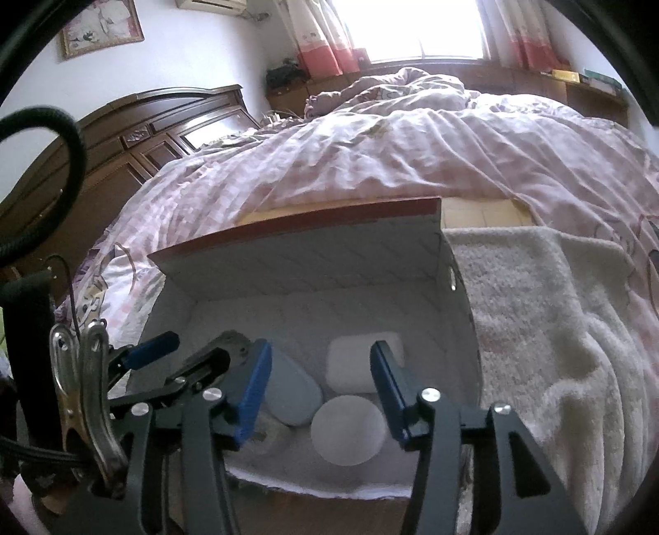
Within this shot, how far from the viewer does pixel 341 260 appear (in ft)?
0.645

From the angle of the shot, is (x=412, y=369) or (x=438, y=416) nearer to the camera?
(x=438, y=416)

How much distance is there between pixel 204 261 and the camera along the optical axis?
21.9 cm

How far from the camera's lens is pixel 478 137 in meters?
0.309

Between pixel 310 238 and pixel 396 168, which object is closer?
pixel 310 238

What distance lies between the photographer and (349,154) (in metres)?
0.380

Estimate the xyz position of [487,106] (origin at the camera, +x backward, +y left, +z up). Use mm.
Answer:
(-641, -658, 684)

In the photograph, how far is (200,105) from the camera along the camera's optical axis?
3.868 ft

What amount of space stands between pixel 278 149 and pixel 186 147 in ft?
2.848

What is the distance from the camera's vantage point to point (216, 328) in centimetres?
24.9

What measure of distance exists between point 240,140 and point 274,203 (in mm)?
593

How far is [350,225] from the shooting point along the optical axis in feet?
0.538

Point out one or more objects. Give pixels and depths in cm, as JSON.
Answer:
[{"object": "white lid", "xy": [348, 430], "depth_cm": 11.6}]

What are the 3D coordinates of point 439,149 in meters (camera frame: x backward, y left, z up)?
(-0.310, -0.181, 0.198)

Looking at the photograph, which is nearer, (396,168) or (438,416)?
(438,416)

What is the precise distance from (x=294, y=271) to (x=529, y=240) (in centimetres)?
23.2

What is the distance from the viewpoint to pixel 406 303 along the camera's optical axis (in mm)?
196

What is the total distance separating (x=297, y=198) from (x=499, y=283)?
299 millimetres
